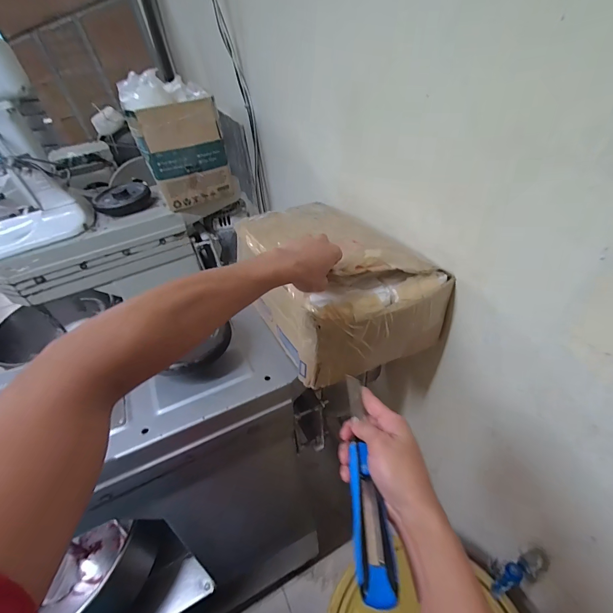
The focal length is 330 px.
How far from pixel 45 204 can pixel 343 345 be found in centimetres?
108.7

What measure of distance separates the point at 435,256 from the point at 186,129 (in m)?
0.912

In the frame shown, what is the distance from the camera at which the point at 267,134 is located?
1.198m

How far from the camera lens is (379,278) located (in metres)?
0.564

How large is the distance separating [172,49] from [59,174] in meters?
1.324

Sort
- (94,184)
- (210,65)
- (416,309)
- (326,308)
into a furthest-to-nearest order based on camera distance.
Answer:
(94,184) → (210,65) → (416,309) → (326,308)

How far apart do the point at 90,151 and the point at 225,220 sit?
1.111 metres

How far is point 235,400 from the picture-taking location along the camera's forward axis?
603 millimetres

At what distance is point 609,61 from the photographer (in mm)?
316

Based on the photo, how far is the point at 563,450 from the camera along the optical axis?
536 millimetres

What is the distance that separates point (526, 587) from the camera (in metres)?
0.778

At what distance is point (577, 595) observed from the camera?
647 mm

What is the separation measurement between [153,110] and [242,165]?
0.610m

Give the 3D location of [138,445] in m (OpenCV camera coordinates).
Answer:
(-0.278, 0.230, 0.541)

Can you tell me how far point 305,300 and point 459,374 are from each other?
15.73 inches

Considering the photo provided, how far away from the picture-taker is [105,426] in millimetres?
242

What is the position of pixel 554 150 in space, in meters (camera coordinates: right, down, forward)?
(0.295, -0.185, 0.388)

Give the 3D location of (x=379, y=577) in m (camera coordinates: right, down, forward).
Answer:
(0.061, 0.226, 0.271)

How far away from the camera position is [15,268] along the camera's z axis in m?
1.011

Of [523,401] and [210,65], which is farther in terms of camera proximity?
[210,65]

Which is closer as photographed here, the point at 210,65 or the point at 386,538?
the point at 386,538

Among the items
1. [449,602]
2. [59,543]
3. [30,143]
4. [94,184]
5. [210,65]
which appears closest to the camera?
[59,543]

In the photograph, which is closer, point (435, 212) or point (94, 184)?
point (435, 212)
